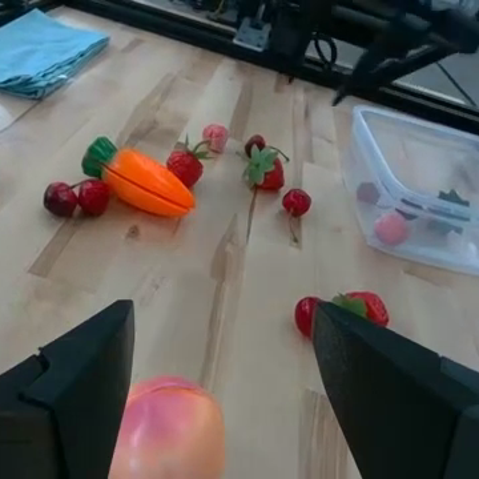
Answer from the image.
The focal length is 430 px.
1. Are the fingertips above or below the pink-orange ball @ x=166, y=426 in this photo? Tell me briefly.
In the photo, the fingertips are above the pink-orange ball @ x=166, y=426.
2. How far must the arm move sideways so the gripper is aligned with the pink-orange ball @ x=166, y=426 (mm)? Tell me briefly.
Probably 19 mm to the left.
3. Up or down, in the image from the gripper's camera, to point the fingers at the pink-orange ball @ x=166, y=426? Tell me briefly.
Go down.
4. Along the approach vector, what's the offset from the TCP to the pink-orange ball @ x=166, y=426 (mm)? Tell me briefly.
Approximately 51 mm.
